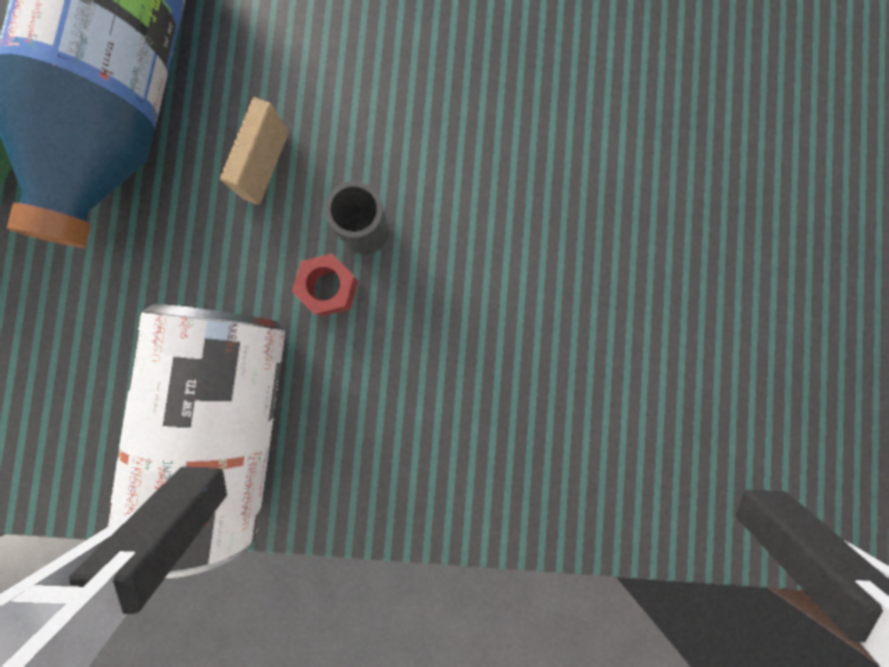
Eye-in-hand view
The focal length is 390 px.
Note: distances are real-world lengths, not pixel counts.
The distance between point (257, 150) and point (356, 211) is 6.3 cm.
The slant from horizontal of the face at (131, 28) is 65 degrees.
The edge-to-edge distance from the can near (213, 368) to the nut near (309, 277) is 1.7 cm.
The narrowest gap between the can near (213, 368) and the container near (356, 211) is 5.8 cm.
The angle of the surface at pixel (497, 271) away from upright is 90 degrees.
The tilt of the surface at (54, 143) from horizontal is 40 degrees.
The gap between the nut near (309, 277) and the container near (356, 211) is 1.0 cm.
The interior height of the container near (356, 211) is 3.4 cm.
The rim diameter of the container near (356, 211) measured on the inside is 2.5 cm.
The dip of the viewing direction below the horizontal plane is 86 degrees.
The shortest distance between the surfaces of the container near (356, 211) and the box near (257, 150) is 5.2 cm.
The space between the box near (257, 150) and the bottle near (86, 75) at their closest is 4.9 cm.
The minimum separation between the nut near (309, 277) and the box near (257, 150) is 5.1 cm.
